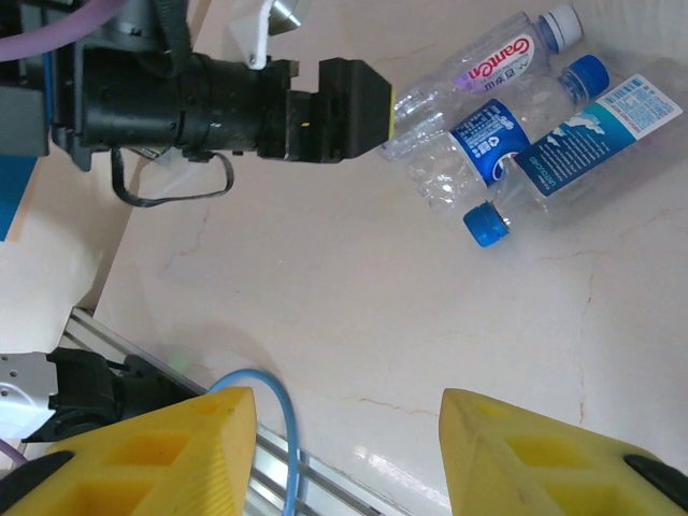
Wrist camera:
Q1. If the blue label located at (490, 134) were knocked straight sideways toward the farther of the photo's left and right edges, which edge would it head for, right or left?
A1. left

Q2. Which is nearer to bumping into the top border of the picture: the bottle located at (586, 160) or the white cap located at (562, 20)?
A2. the white cap

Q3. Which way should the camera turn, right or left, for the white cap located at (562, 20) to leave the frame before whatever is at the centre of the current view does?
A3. left

